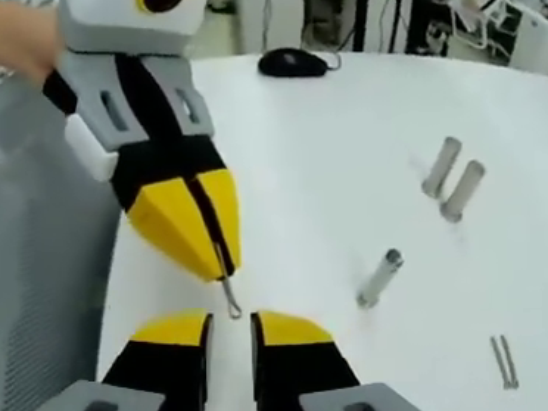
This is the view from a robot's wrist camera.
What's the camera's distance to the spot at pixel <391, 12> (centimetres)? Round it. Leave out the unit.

164

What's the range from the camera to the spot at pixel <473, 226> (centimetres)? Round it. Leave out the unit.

28

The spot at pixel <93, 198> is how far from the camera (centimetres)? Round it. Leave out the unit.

27

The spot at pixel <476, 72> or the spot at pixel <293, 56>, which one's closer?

spot at pixel <293, 56>

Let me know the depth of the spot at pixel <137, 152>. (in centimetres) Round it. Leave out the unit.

12

